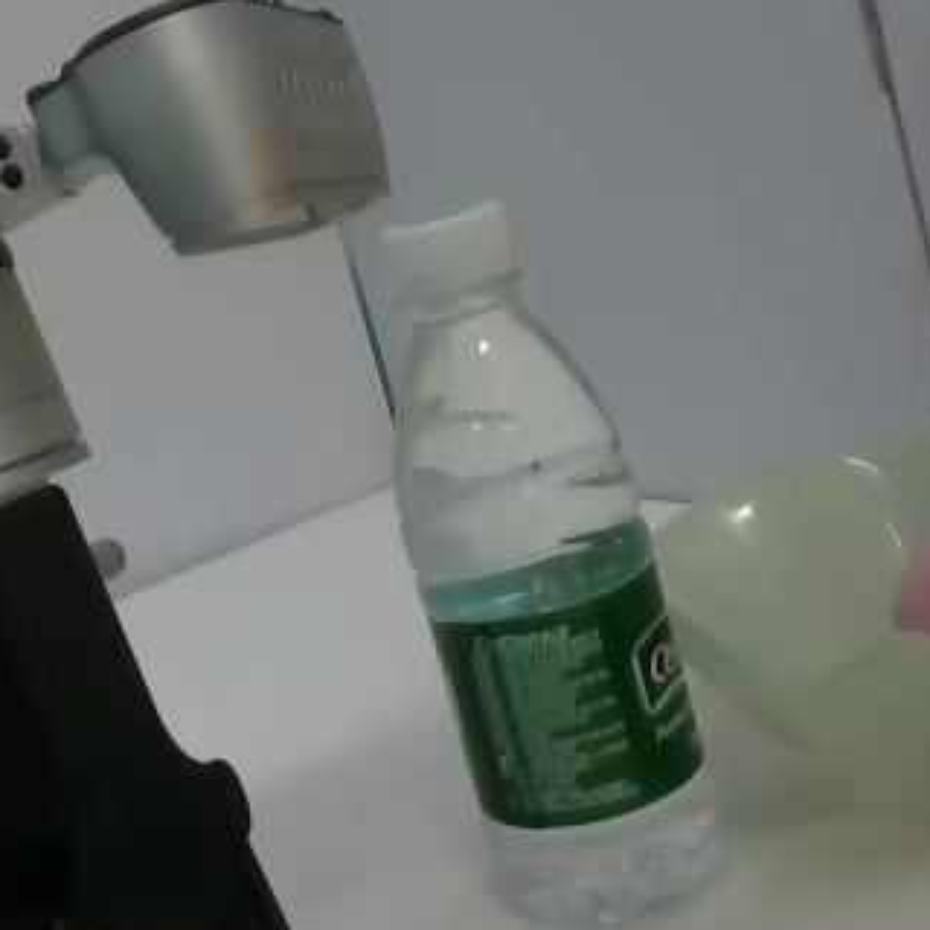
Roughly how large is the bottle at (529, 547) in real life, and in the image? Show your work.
Real size: about 17.5 cm
Opposite edges: (439, 220), (631, 914)
Apparent size = sqrt((631 - 439)^2 + (914 - 220)^2) = 720 px
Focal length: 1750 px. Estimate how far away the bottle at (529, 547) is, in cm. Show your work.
Distance from the camera = focal length * real size / apparent size = 1750 * 17.5 / 720 = 42.5 cm
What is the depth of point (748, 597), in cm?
54.5
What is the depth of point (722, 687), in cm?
46.2
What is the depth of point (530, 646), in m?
0.419
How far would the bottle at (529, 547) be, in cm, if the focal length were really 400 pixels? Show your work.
Distance from the camera = focal length * real size / apparent size = 400 * 17.5 / 720 = 9.7 cm
